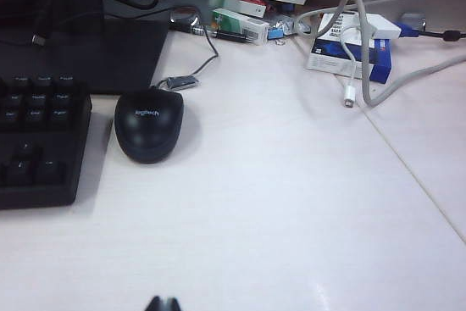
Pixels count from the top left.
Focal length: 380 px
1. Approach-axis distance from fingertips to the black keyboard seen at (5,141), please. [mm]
In the gripper's forward direction, the gap from the tips to the black keyboard measures 197 millimetres.
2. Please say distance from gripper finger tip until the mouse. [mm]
Right now, the mouse is 247 millimetres from the gripper tips.
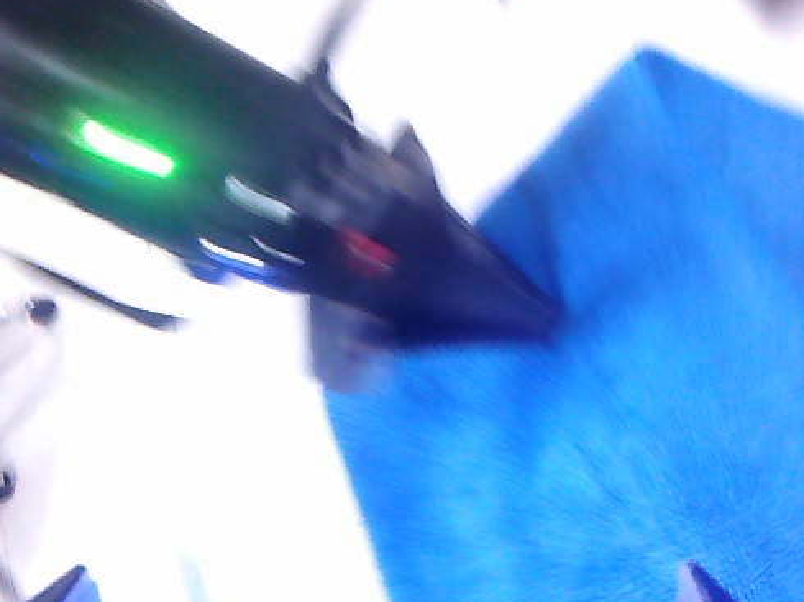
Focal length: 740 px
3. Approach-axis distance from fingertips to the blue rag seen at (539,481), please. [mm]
In the gripper's forward direction, the gap from the tips to the blue rag seen at (539,481) measures 104 millimetres.
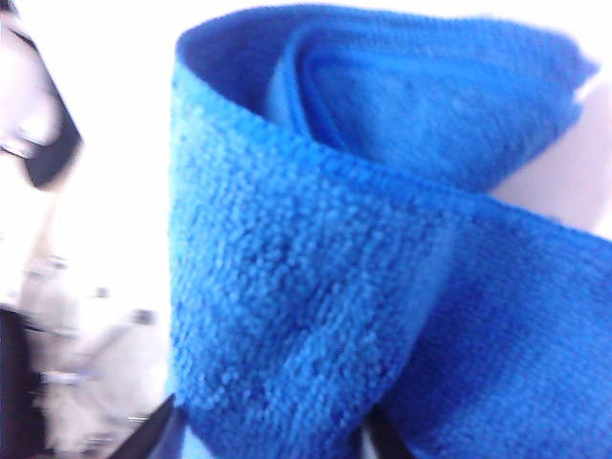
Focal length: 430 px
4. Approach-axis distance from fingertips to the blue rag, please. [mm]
In the gripper's forward direction, the gap from the tips to the blue rag measures 9 millimetres.
